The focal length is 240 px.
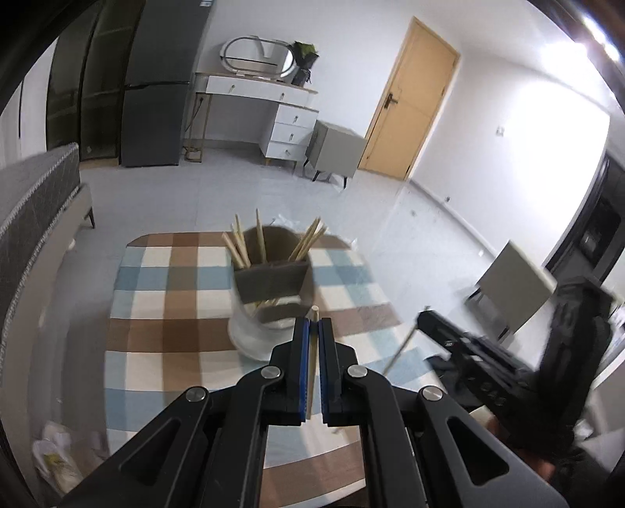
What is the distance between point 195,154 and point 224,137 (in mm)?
439

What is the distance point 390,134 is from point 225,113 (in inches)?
73.72

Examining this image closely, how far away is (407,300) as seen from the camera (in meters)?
1.133

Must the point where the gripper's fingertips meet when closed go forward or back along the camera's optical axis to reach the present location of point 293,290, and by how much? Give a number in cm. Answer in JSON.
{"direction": "forward", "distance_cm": 21.5}

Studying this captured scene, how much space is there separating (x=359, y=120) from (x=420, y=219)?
125.7cm

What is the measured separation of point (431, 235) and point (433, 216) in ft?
1.957

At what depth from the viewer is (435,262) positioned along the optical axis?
1.537 metres

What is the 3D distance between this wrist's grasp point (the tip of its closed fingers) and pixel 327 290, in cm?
38.8

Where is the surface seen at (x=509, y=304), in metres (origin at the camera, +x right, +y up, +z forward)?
(1.141, -0.217, 1.035)

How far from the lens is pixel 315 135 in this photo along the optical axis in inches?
71.36

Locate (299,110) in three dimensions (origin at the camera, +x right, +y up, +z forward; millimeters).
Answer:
(-94, 1212, 1586)

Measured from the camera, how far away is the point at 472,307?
4.214 ft

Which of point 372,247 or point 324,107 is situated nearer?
point 372,247

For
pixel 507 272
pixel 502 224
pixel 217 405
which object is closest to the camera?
pixel 217 405

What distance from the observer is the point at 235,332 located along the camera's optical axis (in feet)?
1.070

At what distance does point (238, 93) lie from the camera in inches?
51.62

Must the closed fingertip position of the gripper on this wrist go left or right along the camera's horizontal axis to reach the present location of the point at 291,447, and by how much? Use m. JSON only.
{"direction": "left", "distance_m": 0.028}

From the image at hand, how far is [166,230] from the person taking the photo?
98.0 cm

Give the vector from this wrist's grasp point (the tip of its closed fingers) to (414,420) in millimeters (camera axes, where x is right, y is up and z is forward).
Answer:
(33, -14, -71)

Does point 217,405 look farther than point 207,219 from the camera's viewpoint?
No

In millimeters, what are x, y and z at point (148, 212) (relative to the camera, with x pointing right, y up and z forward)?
(-855, 285, 1029)

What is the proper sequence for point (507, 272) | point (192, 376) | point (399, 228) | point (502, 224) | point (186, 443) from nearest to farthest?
point (186, 443)
point (192, 376)
point (507, 272)
point (399, 228)
point (502, 224)

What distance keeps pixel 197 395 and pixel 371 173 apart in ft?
9.976

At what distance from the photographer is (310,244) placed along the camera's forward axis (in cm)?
32.0

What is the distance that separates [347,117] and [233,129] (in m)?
1.171

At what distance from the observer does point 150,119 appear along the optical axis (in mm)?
1132

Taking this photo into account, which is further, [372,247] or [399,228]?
[399,228]
